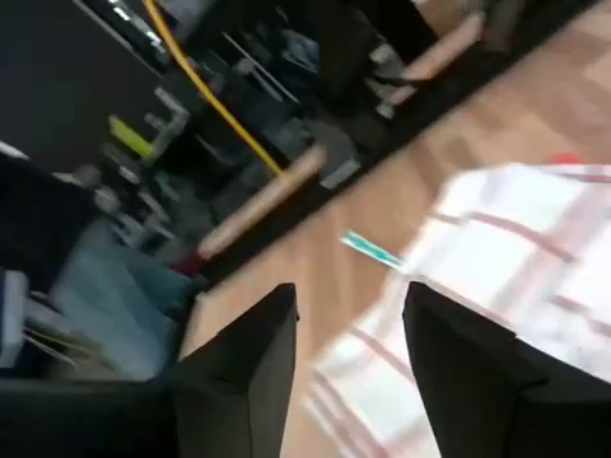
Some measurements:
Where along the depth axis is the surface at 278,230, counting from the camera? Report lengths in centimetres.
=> Estimated at 55.2 cm.
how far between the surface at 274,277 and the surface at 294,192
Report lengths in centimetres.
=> It comes to 13.5 cm.
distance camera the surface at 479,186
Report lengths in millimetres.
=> The depth is 335 mm.
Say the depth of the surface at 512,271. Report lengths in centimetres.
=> It's 27.3 cm away.
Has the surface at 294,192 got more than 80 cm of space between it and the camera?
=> no
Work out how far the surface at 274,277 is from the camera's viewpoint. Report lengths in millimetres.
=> 500 mm, roughly.
